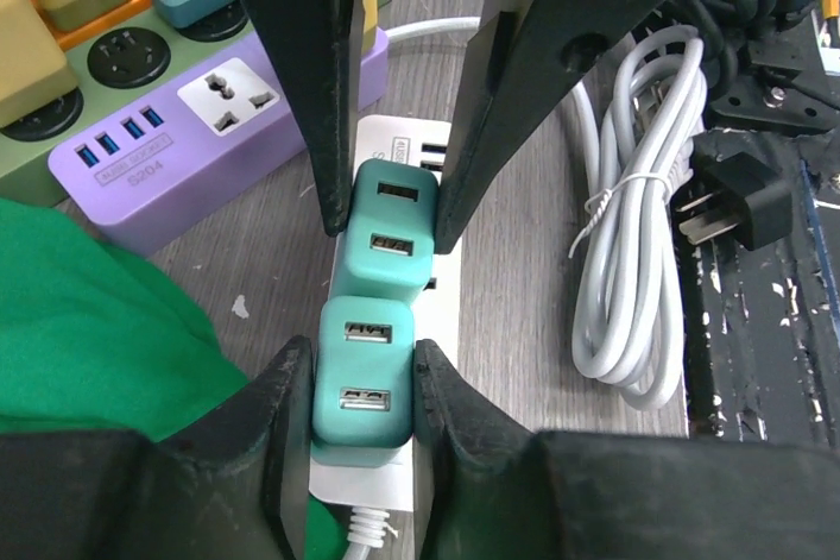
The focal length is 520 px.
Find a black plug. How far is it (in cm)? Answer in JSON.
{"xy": [744, 201], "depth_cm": 21.0}
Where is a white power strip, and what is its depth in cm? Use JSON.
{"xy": [398, 139], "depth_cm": 21.7}
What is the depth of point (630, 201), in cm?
20.0
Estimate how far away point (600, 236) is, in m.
0.20
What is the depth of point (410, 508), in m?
0.16
